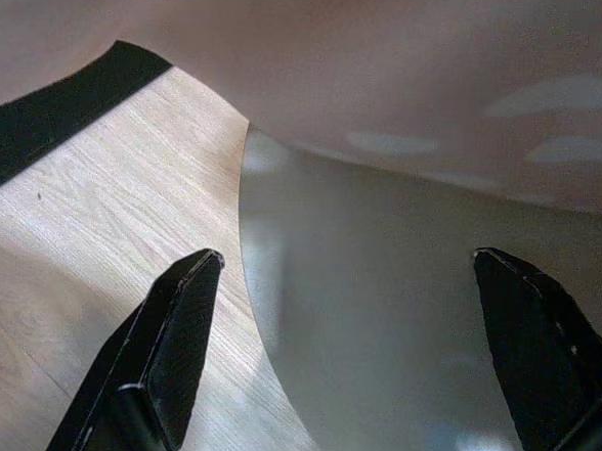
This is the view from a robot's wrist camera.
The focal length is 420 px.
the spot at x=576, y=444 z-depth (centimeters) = 7
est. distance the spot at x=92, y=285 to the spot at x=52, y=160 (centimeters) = 19
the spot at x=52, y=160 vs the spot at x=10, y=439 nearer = spot at x=10, y=439
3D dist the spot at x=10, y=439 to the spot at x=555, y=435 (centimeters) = 61
